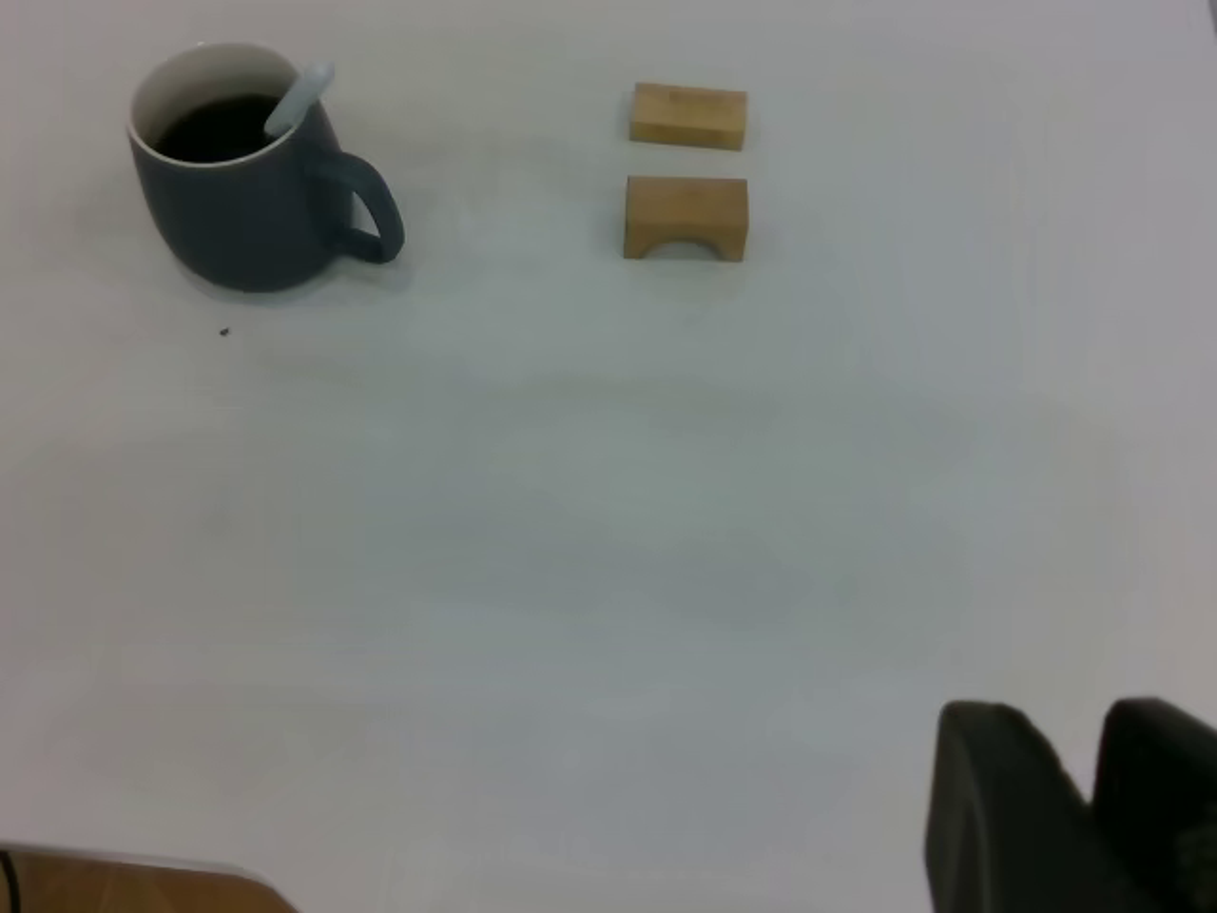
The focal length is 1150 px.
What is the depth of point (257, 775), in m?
0.459
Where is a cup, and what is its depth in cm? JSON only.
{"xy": [238, 210], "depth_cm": 51.7}
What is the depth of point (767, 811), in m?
0.456
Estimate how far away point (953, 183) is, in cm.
61.6
